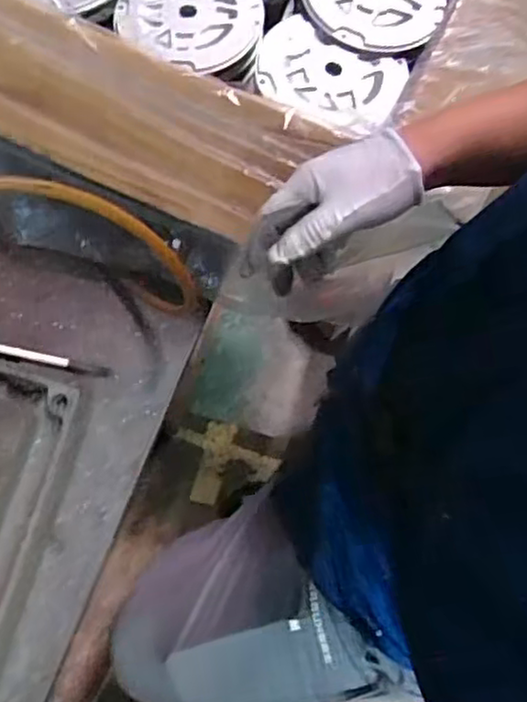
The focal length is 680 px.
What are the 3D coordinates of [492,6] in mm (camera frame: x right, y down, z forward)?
(206, -310, 598)

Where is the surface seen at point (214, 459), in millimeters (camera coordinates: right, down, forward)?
(-91, 194, 1247)

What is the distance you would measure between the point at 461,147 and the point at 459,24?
198mm

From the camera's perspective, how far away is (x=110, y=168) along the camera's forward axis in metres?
0.605

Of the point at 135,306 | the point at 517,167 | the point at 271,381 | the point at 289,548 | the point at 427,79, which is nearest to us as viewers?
the point at 517,167

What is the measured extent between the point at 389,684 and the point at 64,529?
1.055 ft

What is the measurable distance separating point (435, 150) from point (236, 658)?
1.460 feet

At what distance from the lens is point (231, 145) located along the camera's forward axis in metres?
0.565

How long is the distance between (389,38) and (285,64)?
99mm

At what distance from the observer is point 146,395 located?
70.8 cm

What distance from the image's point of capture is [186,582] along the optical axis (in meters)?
0.675

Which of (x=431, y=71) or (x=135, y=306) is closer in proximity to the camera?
(x=431, y=71)

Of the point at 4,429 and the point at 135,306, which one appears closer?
the point at 4,429

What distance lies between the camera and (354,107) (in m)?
0.587

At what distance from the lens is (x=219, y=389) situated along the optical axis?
138.2 centimetres

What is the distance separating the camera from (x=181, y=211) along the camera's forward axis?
2.003 ft

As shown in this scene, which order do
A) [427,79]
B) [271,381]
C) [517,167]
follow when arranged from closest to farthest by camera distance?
[517,167]
[427,79]
[271,381]

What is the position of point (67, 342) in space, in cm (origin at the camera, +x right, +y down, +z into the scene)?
(-21.1, -1.0, 71.9)

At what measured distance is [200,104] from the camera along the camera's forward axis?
0.555 meters

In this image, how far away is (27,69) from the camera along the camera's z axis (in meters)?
0.585

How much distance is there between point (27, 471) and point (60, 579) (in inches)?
4.28

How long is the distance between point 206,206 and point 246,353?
2.576 ft

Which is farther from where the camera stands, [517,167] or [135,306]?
[135,306]
